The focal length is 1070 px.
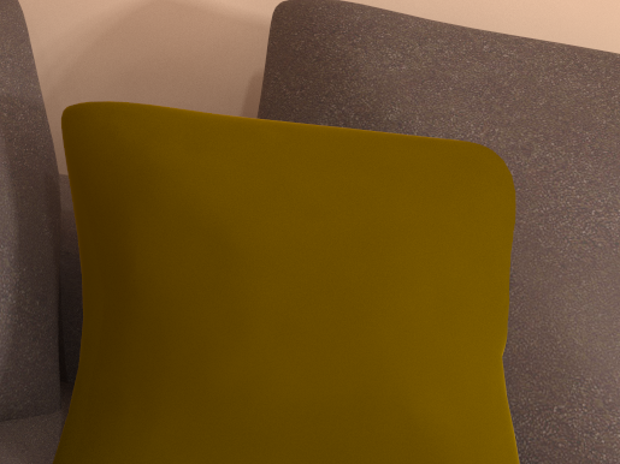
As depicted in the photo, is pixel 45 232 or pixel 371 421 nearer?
pixel 371 421

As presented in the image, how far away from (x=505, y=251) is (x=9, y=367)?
633 millimetres

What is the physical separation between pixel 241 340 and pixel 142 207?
192 millimetres

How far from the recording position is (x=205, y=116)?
1273 millimetres

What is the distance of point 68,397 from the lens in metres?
1.46

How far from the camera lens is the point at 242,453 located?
1.17 m

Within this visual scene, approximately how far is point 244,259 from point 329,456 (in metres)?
0.23

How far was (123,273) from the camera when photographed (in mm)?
1220

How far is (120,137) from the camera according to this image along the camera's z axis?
124cm

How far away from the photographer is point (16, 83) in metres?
1.45

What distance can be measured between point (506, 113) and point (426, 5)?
1.44 ft

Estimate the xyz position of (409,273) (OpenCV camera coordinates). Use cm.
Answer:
(11, 5, 120)

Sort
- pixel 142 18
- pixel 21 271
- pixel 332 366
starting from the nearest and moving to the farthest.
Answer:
1. pixel 332 366
2. pixel 21 271
3. pixel 142 18

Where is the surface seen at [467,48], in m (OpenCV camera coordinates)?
(0.21, -0.25, 1.44)

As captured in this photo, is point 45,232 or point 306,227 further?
point 45,232

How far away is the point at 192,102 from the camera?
1.84 m

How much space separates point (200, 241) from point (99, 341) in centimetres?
18

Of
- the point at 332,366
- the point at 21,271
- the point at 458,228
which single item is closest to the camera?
the point at 332,366

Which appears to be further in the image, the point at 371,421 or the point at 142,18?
the point at 142,18

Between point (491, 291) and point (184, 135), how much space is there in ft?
1.32

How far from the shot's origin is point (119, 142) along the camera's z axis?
4.05ft

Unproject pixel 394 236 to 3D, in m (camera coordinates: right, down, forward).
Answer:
(0.09, 0.00, 1.21)

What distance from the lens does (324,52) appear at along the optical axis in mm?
1467
